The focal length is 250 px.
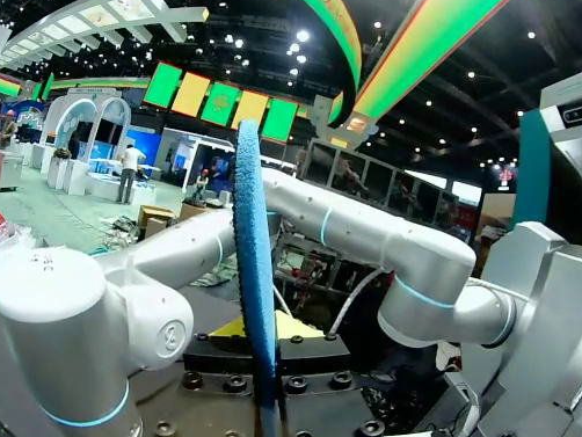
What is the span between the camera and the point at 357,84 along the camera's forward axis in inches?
203.39

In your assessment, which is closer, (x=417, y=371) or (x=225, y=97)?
(x=417, y=371)

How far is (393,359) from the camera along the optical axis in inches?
81.07

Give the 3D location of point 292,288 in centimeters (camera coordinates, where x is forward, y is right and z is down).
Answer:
(255.8, 2.2, 74.2)

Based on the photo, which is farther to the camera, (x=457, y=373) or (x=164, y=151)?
(x=164, y=151)

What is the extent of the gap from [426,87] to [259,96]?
4.807 m

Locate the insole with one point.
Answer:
(253, 235)

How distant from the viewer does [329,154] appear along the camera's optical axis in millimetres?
2263

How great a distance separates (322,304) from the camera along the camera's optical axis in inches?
94.50

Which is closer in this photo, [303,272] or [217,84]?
[303,272]

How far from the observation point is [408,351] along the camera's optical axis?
2261mm

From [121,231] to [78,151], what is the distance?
2.920m

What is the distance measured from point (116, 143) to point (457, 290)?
6.996 metres

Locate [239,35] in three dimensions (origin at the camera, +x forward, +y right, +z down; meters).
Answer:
(5.095, -1.283, -4.890)

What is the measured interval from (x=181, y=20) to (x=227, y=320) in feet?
21.828

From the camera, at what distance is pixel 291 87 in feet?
22.941

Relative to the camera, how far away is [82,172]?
3.848 meters

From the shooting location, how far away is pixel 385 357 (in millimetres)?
2078
